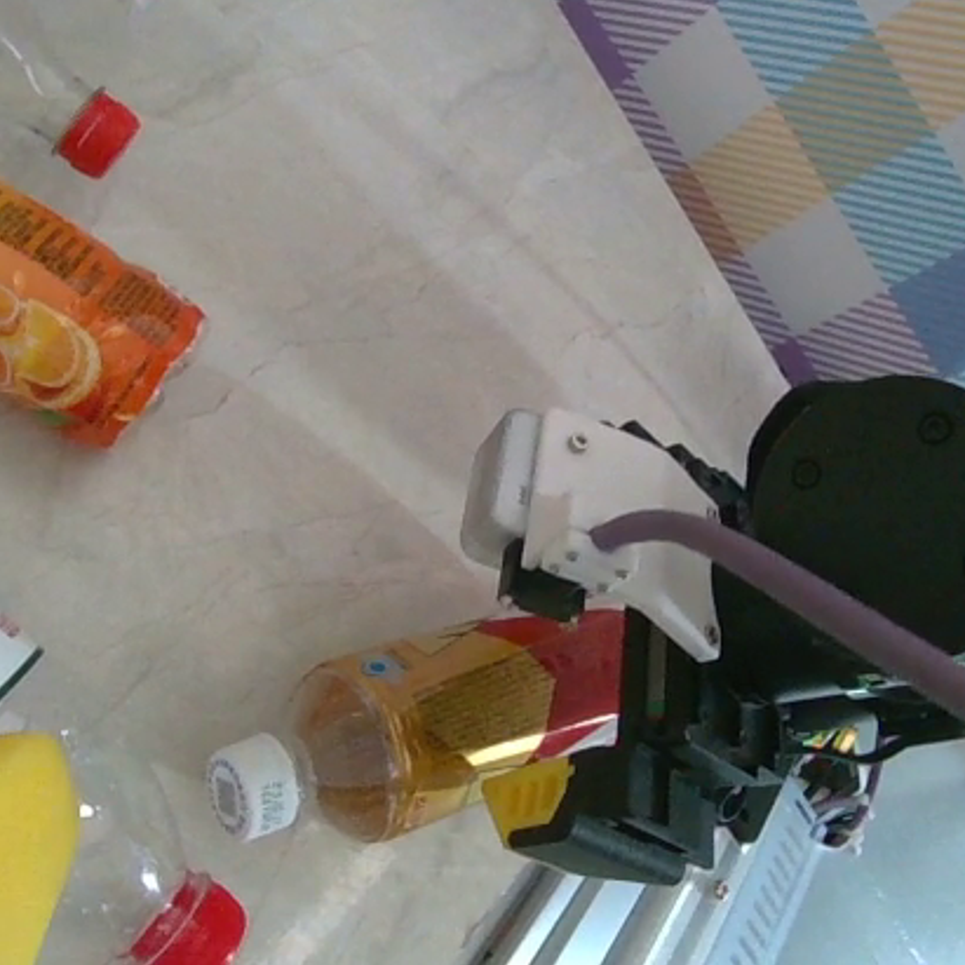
1. Where, right or left, would the white cap seen at (250, 775) be in a left-right mirrored copy of the picture?
right
2. To reach the red cap seen at (104, 125) starting at the white cap seen at (250, 775), which would be the wrong way to move in the image, left or right?
right
